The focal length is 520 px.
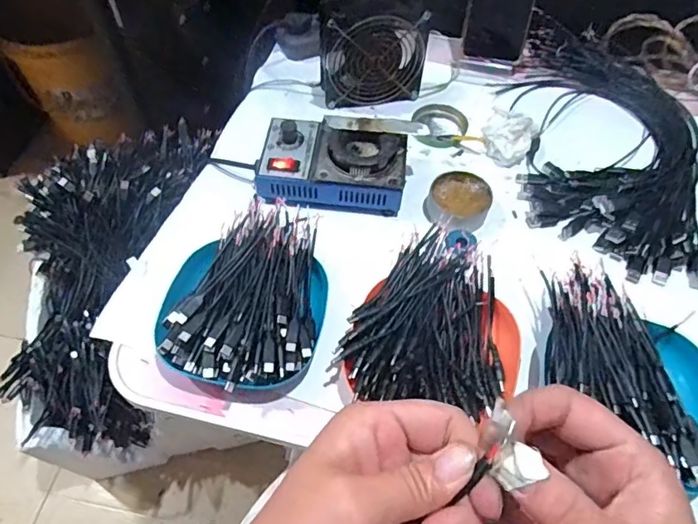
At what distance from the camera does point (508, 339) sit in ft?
1.439

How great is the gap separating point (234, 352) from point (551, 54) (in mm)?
559

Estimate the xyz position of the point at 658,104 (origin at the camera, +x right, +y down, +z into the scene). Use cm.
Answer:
(37.1, -18.9, 62.3)

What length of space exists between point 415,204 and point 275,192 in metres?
0.148

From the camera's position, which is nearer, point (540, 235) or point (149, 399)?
point (149, 399)

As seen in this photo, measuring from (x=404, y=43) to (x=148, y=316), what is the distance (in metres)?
0.403

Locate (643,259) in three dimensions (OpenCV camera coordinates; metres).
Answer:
(0.290, -0.002, 0.511)

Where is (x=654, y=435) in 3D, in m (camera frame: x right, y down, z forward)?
(0.221, 0.126, 0.376)

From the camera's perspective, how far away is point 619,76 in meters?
0.655

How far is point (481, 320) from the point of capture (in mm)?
449

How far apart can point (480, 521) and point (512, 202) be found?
15.91 inches

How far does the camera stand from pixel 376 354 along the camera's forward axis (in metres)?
0.408

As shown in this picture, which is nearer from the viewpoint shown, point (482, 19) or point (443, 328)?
point (443, 328)

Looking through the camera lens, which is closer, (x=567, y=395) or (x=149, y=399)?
(x=567, y=395)

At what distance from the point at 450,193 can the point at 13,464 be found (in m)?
0.852

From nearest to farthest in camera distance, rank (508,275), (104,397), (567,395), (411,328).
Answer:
1. (567,395)
2. (411,328)
3. (508,275)
4. (104,397)

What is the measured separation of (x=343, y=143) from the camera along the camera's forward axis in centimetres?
52.9

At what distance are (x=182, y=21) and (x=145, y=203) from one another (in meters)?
0.277

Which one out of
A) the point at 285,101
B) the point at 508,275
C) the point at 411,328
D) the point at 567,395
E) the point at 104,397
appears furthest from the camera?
the point at 104,397

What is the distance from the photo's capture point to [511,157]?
57.9cm

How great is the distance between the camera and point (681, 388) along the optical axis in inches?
16.63

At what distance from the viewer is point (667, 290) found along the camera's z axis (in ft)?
1.636

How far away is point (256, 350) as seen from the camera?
15.96 inches
